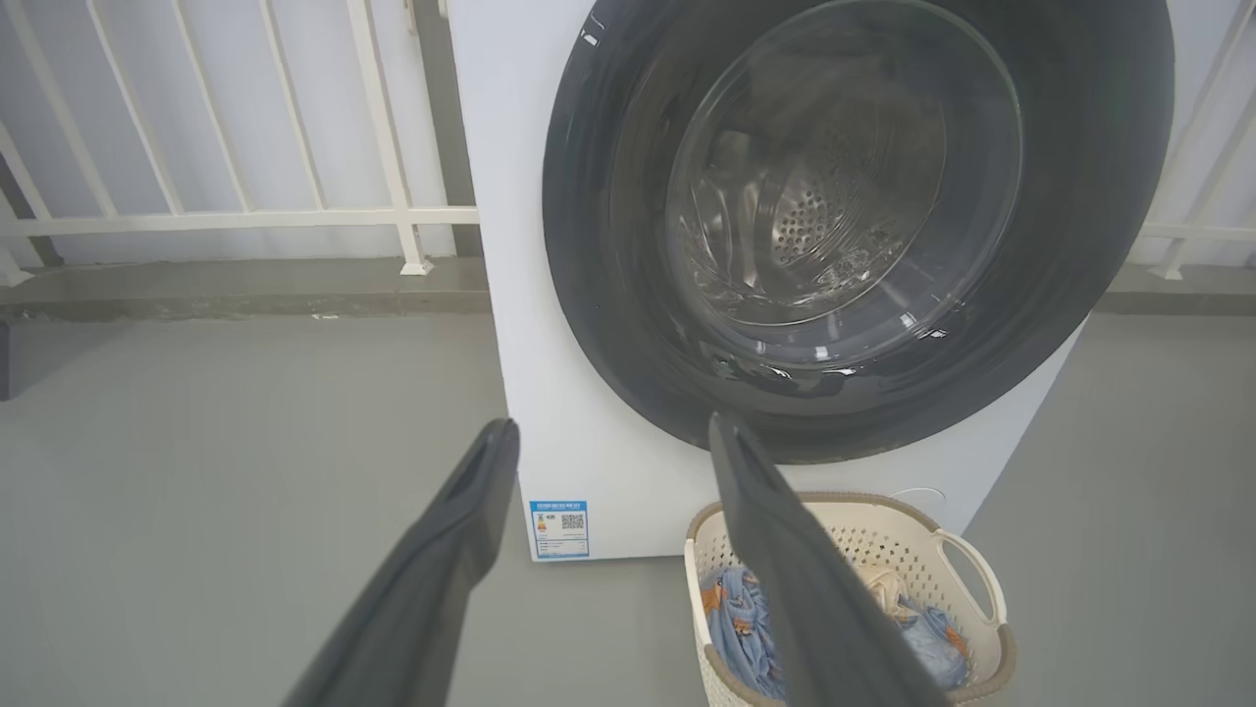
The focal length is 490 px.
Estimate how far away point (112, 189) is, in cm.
96.5
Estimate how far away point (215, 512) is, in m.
0.648
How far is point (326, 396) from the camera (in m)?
0.869
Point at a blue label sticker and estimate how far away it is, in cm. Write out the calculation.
Pixel: (559, 527)
Edges: (533, 530), (587, 528)
Size in pixels = √((587 - 533)² + (530 - 528)²) = 54 px
Real size ≈ 6.1 cm
Distance = focal length · real size / size in pixels = 490 · 6.1 / 54 = 55.4 cm
